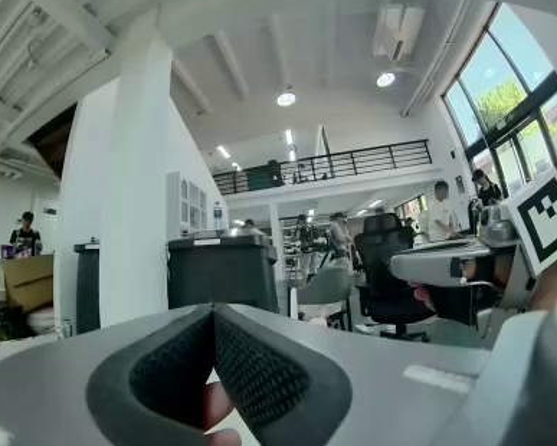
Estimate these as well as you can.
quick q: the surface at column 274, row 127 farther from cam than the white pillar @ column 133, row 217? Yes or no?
yes
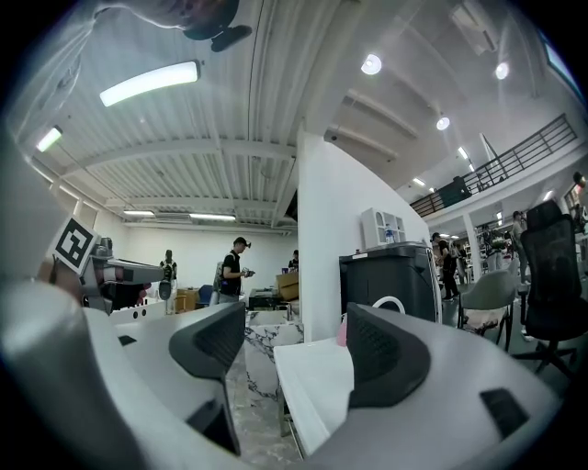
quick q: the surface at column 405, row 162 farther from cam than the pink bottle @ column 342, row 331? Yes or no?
yes
